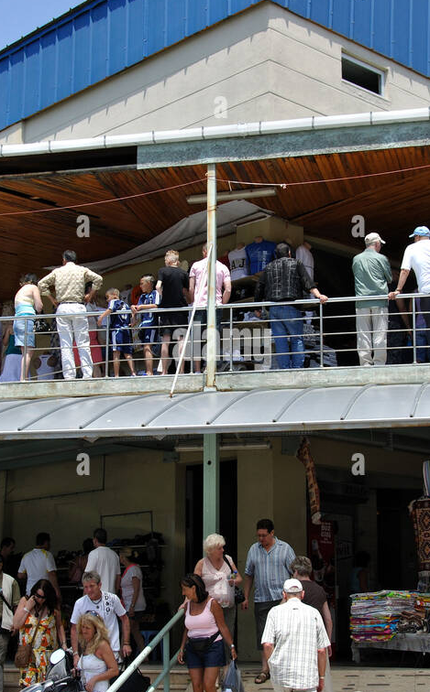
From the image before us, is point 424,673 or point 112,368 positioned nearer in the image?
point 424,673

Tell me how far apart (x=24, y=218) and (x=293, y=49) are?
4.49 meters

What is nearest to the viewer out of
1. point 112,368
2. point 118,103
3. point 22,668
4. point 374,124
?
point 22,668

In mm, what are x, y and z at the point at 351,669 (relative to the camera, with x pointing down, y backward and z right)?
(3251, -10879, 1371)

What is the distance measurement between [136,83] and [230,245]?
11.8ft

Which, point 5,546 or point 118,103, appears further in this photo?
point 118,103

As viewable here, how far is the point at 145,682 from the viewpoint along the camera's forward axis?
984 cm

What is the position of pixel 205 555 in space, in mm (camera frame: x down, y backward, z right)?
(1993, -10368, -87)

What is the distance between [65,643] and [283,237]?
20.5 ft

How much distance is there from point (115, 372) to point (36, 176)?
2.59m

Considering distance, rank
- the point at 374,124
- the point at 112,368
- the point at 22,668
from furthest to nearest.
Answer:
the point at 112,368
the point at 374,124
the point at 22,668

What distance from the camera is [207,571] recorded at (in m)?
10.3

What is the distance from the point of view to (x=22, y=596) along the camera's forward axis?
40.6 feet

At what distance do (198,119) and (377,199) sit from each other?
3.43 metres

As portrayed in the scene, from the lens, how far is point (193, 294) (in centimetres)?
1315

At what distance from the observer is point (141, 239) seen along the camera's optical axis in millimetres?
16207

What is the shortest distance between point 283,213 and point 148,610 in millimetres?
5733

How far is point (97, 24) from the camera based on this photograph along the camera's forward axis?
18.4 m

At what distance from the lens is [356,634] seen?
11813 mm

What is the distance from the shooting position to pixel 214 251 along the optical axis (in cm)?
1217

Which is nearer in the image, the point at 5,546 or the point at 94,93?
the point at 5,546

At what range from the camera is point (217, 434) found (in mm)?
11659

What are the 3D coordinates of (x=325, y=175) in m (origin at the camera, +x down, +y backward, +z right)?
(-2.06, -13.29, 1.34)
